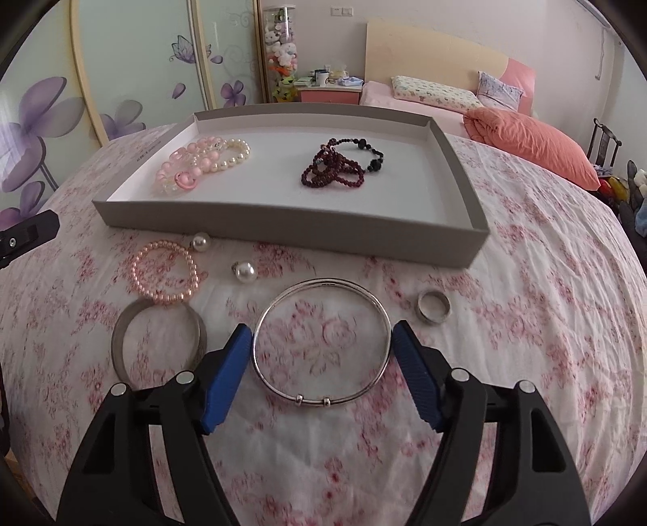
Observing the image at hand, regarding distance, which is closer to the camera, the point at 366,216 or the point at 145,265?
the point at 366,216

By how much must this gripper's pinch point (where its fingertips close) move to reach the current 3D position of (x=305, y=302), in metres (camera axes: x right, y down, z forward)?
(-0.010, -0.015, 0.006)

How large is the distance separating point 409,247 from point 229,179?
0.555 ft

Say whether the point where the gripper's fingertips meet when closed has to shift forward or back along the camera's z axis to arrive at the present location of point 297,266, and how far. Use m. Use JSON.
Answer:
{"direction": "forward", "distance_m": 0.021}

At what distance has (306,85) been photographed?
4.845 feet

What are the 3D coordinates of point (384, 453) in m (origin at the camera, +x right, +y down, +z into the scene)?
(0.027, 0.085, 0.085)

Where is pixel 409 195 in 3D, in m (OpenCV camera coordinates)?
(0.070, -0.055, 0.190)

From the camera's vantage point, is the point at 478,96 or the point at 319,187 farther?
the point at 478,96

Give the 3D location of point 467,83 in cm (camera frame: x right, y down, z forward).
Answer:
(114.8, -142.6, 134.2)

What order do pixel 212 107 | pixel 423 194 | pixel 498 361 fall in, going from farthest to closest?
pixel 212 107
pixel 423 194
pixel 498 361

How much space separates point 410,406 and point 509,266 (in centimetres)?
12.7

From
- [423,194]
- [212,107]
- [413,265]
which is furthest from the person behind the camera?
[212,107]

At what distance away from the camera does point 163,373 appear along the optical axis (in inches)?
4.17

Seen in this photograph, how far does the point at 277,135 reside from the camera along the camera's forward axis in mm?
263

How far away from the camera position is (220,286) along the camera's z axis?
14.1 centimetres

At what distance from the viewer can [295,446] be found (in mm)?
88

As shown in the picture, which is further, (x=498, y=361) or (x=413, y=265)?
(x=413, y=265)

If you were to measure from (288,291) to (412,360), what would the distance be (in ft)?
0.26

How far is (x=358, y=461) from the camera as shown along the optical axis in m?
0.08

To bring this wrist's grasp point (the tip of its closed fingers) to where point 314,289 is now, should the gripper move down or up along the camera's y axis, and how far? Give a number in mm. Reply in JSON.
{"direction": "up", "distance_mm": 22}

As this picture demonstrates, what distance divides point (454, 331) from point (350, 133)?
239mm

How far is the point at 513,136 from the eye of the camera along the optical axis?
27.20 inches

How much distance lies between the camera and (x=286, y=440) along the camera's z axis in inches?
3.54

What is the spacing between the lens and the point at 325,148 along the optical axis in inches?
8.01

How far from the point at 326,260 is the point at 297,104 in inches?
8.92

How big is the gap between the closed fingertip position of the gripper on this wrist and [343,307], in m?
0.02

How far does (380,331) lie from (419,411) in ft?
0.17
